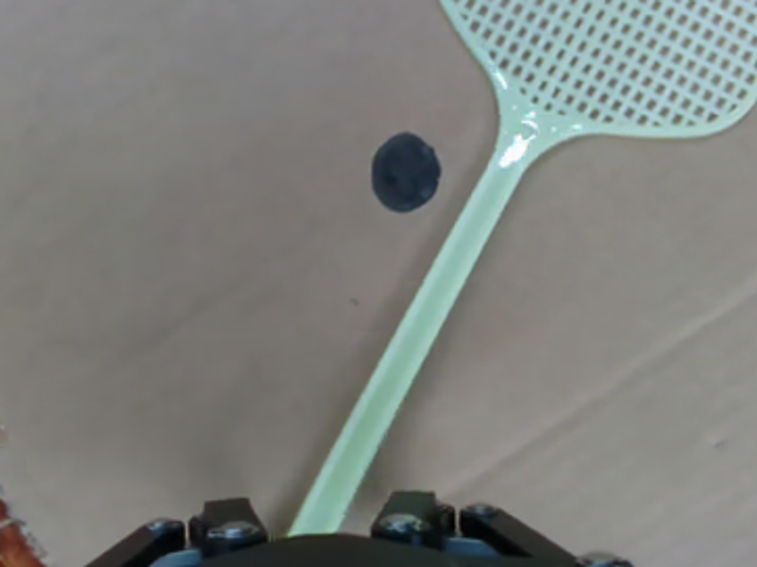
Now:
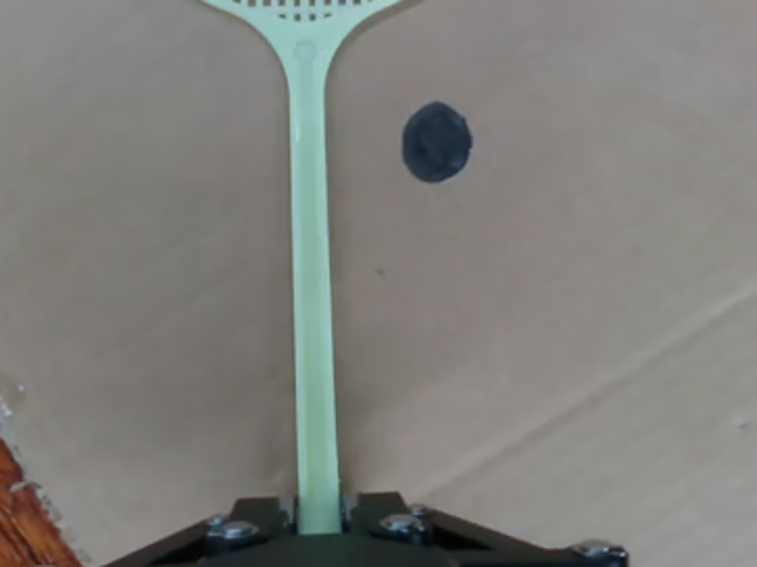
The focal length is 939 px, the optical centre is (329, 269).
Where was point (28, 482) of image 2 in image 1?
[12, 519]
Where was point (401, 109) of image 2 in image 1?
[369, 140]
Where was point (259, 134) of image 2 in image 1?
[232, 169]
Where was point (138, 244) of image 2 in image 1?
[116, 281]
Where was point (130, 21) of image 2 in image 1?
[101, 62]
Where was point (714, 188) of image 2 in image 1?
[682, 211]
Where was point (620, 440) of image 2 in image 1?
[596, 461]
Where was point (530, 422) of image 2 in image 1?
[507, 445]
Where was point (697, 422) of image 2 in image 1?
[672, 441]
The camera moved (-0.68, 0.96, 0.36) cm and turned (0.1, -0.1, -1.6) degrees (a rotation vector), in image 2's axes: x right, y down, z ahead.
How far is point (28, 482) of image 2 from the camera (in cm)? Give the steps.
In image 1: (12, 519)
Lens distortion: small
With the camera's turn undone = (12, 519) rotated by (-0.1, 0.1, 1.6) degrees = (7, 512)
Disparity in y = 512 − 482 = 30 px
Pixels from centre = 512 − 269 = 243 px
Depth = (focal length × move down − pixels from centre × move ahead) ÷ disparity = (939 × 0.96 − 243 × 0.36) ÷ 30 = (901.44 − 87.48) ÷ 30 = 813.96 ÷ 30 = 27.1 cm
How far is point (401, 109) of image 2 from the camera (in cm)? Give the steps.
In image 1: (369, 140)
Lens distortion: small
With the camera's turn undone = (369, 140) rotated by (-0.1, 0.1, 1.6) degrees = (374, 143)
Disparity in y = 143 − 109 = 34 px
Pixels from centre = 143 − 269 = -126 px
Depth = (focal length × move down − pixels from centre × move ahead) ÷ disparity = (939 × 0.96 − (-126) × 0.36) ÷ 34 = (901.44 − (-45.36)) ÷ 34 = 946.8 ÷ 34 = 27.8 cm
